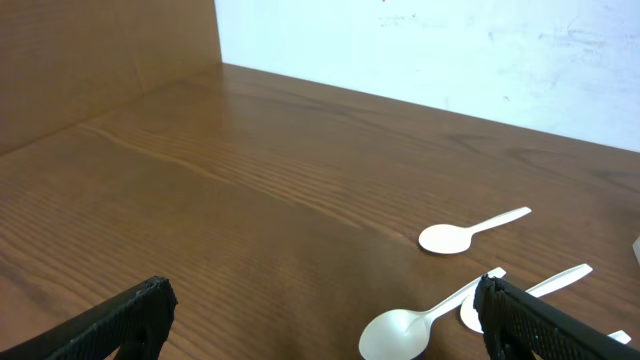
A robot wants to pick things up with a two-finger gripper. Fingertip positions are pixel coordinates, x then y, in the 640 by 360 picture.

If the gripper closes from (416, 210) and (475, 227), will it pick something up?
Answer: No

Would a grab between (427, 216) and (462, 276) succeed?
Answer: Yes

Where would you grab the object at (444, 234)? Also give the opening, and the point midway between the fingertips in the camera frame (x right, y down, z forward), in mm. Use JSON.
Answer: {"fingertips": [[433, 223], [457, 266]], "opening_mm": 57, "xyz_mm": [122, 62, 321]}

